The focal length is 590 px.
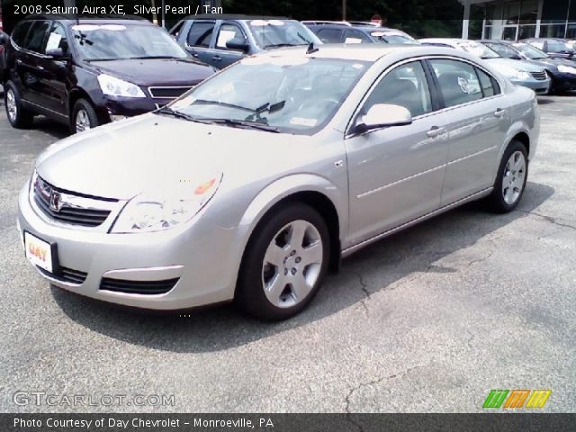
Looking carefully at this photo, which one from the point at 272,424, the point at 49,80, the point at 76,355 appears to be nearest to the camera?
the point at 272,424

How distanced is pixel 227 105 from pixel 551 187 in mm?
4043

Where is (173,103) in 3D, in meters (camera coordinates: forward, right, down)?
(4.54, -0.88, -0.85)

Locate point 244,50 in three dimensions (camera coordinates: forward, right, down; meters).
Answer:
(10.08, -0.74, -2.80)

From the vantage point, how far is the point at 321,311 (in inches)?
141

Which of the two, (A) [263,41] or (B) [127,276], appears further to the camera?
(A) [263,41]

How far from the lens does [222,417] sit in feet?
8.57

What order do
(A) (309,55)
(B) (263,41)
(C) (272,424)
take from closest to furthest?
(C) (272,424) < (A) (309,55) < (B) (263,41)

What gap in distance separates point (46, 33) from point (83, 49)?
3.81ft

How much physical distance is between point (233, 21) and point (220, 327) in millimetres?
8182

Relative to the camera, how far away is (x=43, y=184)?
11.2ft

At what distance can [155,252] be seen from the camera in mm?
2891

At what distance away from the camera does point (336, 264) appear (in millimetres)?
3801

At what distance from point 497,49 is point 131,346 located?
15.1 metres

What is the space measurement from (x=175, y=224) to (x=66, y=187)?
705mm

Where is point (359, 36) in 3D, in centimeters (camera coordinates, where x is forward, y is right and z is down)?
(1312, 158, -396)

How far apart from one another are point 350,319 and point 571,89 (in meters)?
15.3

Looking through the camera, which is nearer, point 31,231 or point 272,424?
point 272,424

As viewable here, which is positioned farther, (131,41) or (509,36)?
(509,36)

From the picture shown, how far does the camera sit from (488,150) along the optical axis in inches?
196

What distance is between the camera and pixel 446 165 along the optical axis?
4480 mm

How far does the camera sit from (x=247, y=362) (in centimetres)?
302

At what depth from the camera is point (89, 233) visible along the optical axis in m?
2.99
